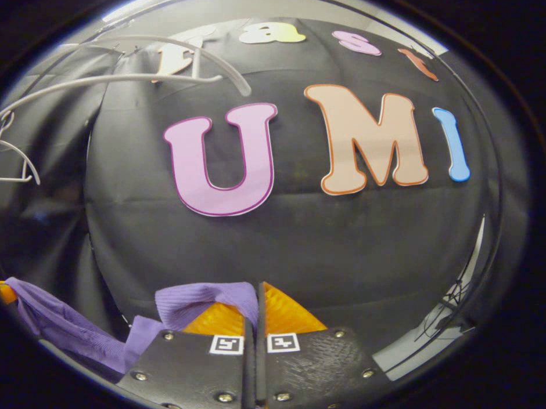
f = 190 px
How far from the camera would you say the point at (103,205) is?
14.8 inches.
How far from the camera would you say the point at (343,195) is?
15.4 inches.
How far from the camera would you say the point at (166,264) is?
15.7 inches.
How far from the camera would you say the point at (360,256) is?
15.6 inches.
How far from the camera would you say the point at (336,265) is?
15.7 inches.
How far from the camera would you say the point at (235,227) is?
15.8 inches.
